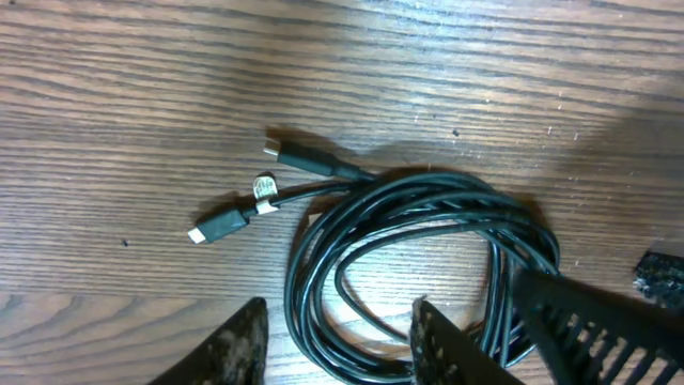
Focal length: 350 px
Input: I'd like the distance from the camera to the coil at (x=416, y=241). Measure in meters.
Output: 0.171 m.
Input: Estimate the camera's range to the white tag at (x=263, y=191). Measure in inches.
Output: Its depth is about 6.2 in.
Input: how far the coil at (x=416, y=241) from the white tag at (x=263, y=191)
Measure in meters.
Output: 0.077 m
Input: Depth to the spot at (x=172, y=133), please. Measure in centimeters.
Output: The spot at (x=172, y=133) sits about 14.7 cm away.
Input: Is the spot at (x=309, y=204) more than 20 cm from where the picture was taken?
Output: No
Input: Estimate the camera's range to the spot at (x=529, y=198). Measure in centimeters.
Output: It's roughly 16.4 cm from the lens.
